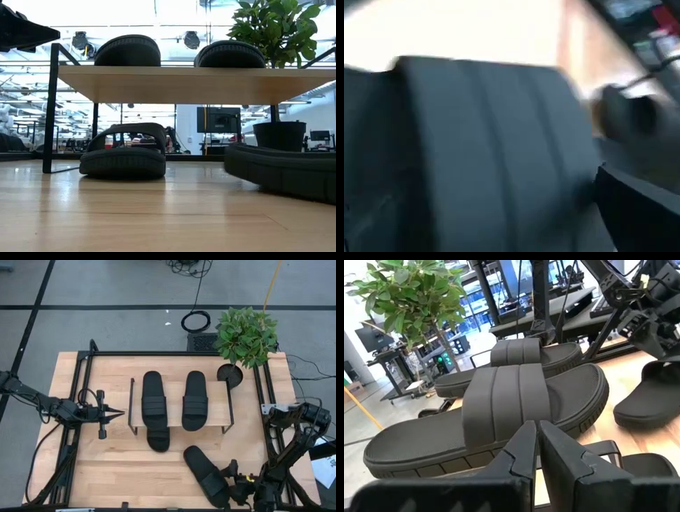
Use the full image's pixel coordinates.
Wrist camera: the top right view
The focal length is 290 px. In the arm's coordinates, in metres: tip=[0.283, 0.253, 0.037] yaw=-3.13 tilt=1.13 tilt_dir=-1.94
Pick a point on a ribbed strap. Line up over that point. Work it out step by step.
Ribbed strap: at (487, 163)
Going straight down, the gripper lands at: (506, 176)
Gap right in the picture ≈ -0.020 m
Gap up in the picture ≈ -0.006 m (measured in the arm's xy plane; from this camera angle, the point appears above the landing spot)
Picture right, in the arm's axes = (cos(yaw), sin(yaw)) = (cos(-3.13), sin(-3.13)) = (-1.000, -0.012)
Picture up, in the arm's axes = (-sin(yaw), cos(yaw)) = (0.012, -1.000)
Move = gap right * picture right + gap up * picture up = -0.020 * (-1.000, -0.012) + (-0.006) * (0.012, -1.000) = (0.020, 0.006) m
Goal = tip + move = (0.283, 0.253) + (0.020, 0.006) = (0.303, 0.259) m
Length of the move = sqrt(0.020^2 + 0.006^2) = 0.021 m
Lined up to begin with (within 0.02 m)? 0.021 >= 0.02, so no
